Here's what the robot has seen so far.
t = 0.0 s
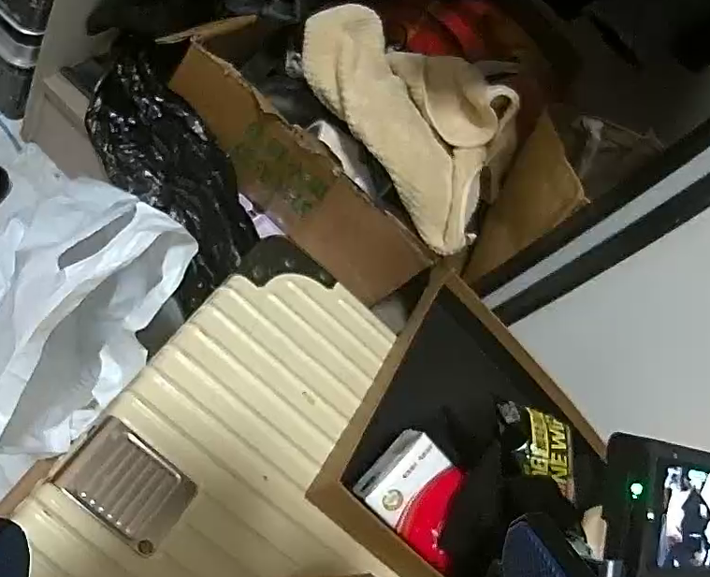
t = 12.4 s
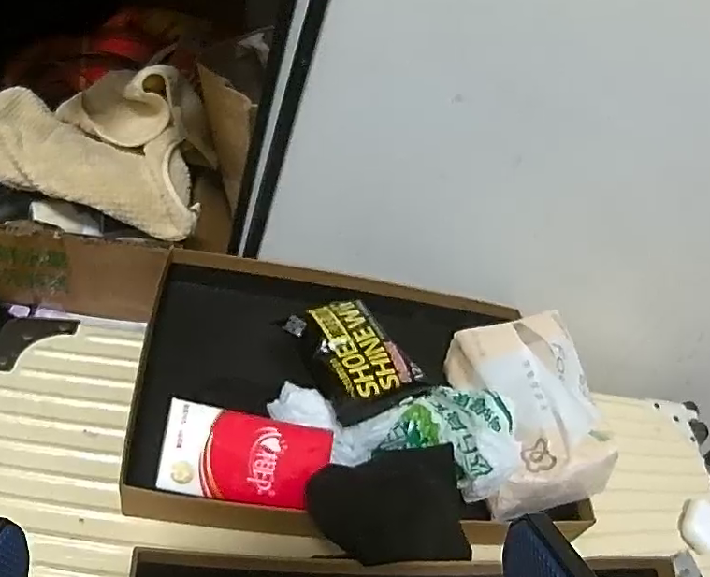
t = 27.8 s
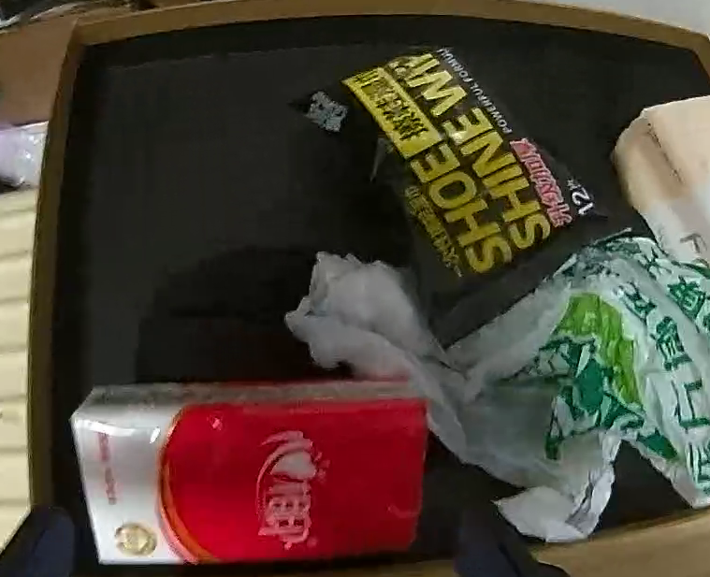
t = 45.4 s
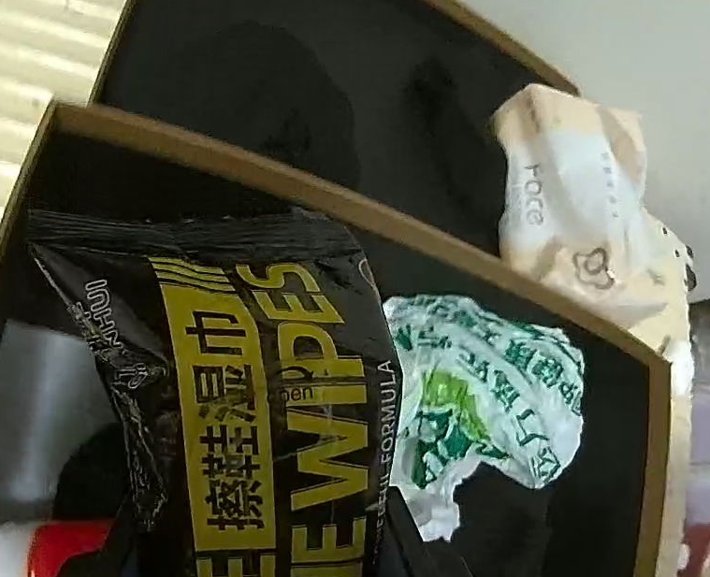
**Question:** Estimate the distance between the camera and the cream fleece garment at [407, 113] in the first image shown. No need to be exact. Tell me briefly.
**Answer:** The depth is 54 cm.

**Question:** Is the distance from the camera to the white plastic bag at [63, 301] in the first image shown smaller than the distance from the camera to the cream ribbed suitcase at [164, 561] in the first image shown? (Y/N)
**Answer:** N.

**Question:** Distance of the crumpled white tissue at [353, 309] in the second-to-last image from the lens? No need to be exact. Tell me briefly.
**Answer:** Roughly 18 cm from the viewpoint.

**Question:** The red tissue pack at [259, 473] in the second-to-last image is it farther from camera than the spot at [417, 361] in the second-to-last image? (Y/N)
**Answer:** N.

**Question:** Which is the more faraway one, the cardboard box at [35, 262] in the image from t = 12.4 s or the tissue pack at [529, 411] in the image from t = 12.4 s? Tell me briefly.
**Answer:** The cardboard box is the more distant one.

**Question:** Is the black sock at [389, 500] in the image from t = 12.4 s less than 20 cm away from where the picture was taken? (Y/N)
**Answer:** N.

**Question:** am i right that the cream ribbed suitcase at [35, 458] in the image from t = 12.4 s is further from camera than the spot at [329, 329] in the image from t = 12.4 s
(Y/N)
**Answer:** N.

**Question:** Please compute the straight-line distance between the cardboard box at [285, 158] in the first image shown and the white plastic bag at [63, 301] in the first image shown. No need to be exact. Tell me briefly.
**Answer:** Roughly 30 cm.

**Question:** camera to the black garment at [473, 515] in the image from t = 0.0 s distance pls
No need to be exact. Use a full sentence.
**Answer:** The black garment at [473, 515] in the image from t = 0.0 s sits about 30 cm away.

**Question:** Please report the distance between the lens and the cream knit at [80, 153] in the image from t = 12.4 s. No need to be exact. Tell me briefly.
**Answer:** About 51 cm.

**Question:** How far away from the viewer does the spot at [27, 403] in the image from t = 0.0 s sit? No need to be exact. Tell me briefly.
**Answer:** 34 cm from the camera.

